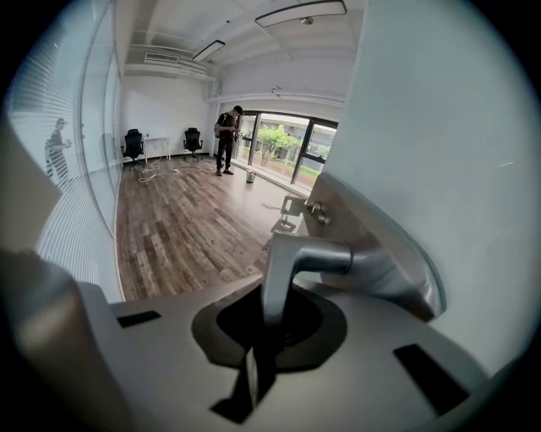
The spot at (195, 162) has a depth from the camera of 12.7 ft.
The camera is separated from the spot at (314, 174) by 10.2 ft.
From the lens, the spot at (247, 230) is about 5.4 ft away.
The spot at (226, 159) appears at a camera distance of 10.3 ft.
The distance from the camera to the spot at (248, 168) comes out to 13.2 ft.
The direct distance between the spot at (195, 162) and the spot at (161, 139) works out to 5.4 ft.
